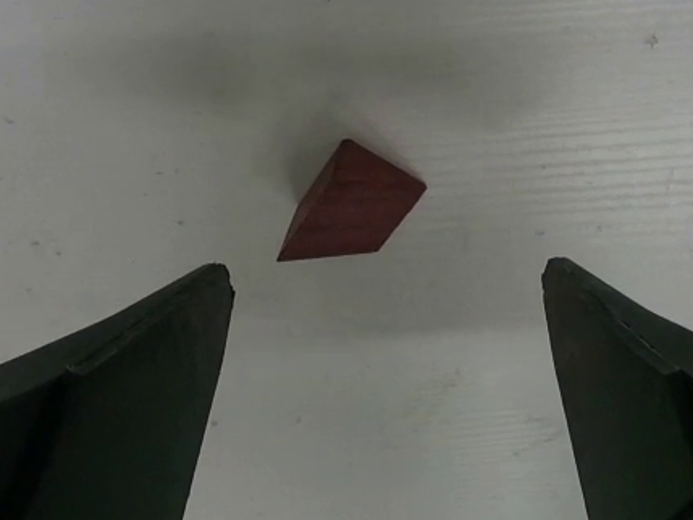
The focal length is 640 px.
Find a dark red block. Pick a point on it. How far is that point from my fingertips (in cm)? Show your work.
Where the fingertips would meet: at (386, 274), depth ≈ 14.9 cm
Dark red block: at (351, 204), depth ≈ 17.9 cm
Forward = object depth - fingertip depth = 17.9 - 14.9 = 3.0 cm
Right of the fingertips ≈ -1.1 cm
Down from the fingertips ≈ -1.6 cm
Straight-line distance = √(forward² + right² + down²) = √(3.0² + (-1.1)² + (-1.6)²) = 3.6 cm
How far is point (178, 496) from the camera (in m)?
0.115
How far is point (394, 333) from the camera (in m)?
0.218
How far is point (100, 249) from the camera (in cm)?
20.3
